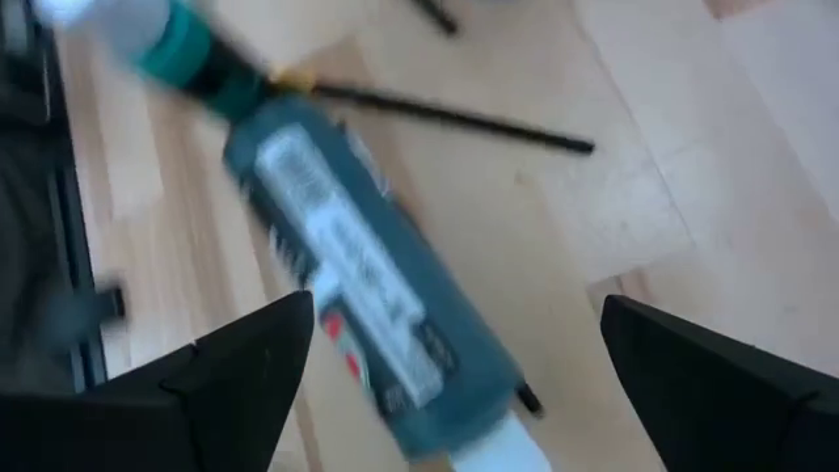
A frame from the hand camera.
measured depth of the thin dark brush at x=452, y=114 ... 18.7cm
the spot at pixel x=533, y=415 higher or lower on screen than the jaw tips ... lower
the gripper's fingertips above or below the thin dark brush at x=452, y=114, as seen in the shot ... below
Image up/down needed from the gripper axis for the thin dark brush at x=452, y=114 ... up
